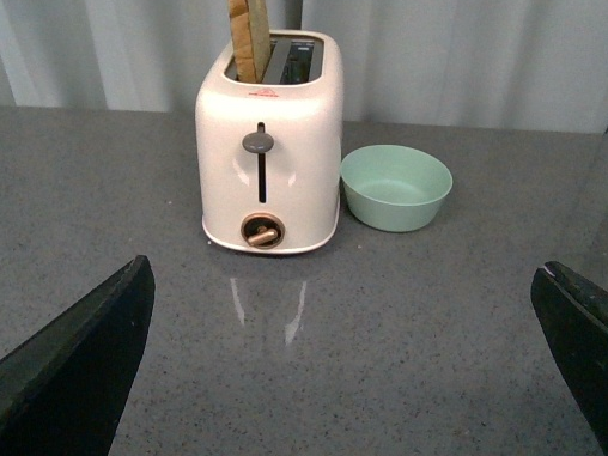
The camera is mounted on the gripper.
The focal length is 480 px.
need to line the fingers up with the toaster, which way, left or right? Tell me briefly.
Left.
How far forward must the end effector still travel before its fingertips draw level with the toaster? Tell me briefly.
10.5 inches or so.
